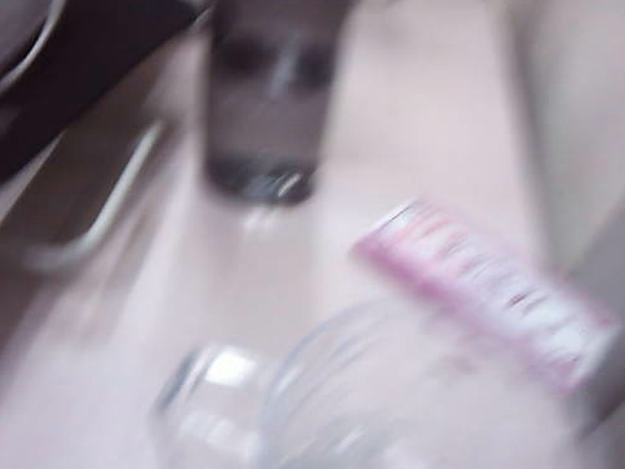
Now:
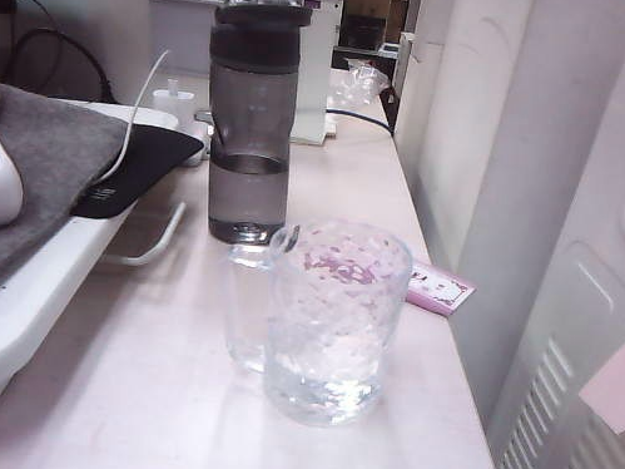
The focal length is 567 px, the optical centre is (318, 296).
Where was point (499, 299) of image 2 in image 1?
out of view
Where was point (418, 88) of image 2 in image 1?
out of view
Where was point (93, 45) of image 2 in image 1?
out of view
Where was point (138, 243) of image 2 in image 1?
[77, 196]
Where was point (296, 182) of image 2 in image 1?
[344, 77]
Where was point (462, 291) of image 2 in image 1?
[606, 332]
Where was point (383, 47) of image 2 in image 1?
out of view
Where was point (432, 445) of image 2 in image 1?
out of view
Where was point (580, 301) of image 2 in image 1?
out of view
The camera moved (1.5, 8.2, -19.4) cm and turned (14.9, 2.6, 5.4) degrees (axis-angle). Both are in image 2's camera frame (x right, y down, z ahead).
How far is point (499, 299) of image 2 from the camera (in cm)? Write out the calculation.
Match in image 1: out of view, so can't triangulate
Depth by eye ≈ 55.3 cm
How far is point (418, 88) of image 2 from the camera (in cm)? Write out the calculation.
Match in image 1: out of view, so can't triangulate
Depth by eye ≈ 78.3 cm
